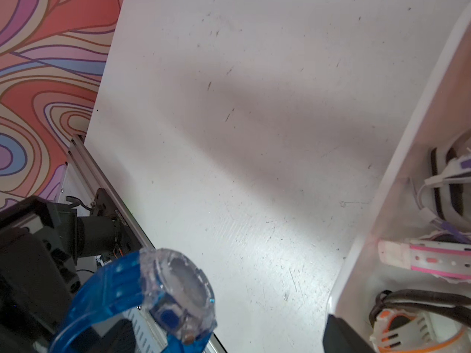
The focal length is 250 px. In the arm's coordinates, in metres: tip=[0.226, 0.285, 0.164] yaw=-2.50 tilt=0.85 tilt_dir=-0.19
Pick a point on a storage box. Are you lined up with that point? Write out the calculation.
Storage box: pixel (391, 183)
Where the gripper would land, going straight down: (343, 272)
Offset right in the picture ≈ 0.042 m
Offset up in the picture ≈ 0.063 m
Picture right, in the arm's axes = (cos(yaw), sin(yaw)) = (cos(-2.50), sin(-2.50)) = (-0.801, -0.598)
Picture up, in the arm's axes = (-sin(yaw), cos(yaw)) = (0.598, -0.801)
Move = offset right × picture right + offset up × picture up = 0.042 × (-0.801, -0.598) + 0.063 × (0.598, -0.801) = (0.004, -0.076) m
Target = tip + move = (0.226, 0.285) + (0.004, -0.076) = (0.230, 0.209) m
Length of the move = √(0.004² + (-0.076)²) = 0.076 m
Lined up (within 0.02 m)? 0.076 ≥ 0.02, so no
